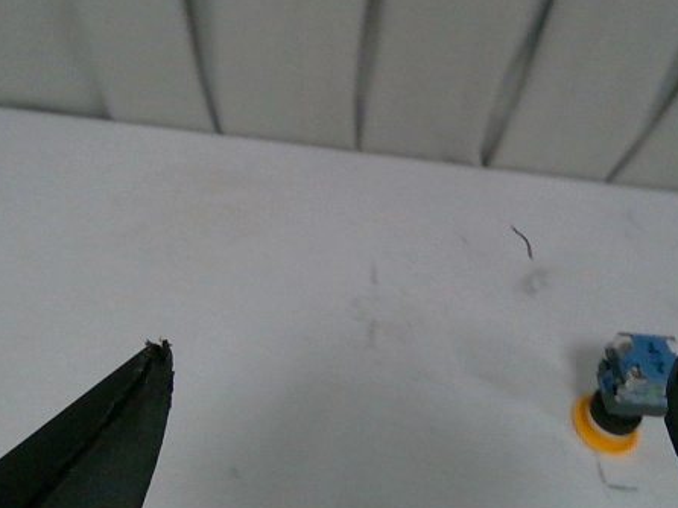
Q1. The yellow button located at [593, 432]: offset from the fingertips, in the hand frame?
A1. right: 129 mm / down: 215 mm / forward: 167 mm

